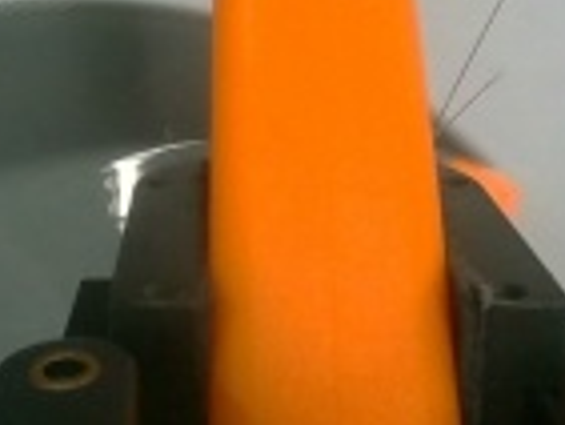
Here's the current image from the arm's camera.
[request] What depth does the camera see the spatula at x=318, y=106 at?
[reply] Depth: 9.1 cm.
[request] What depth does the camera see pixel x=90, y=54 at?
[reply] Depth: 17.9 cm.
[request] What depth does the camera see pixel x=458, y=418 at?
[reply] Depth: 8.1 cm.
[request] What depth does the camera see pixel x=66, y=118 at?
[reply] Depth: 18.9 cm.
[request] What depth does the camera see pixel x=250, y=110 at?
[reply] Depth: 9.1 cm.
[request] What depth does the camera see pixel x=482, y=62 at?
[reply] Depth: 20.9 cm.
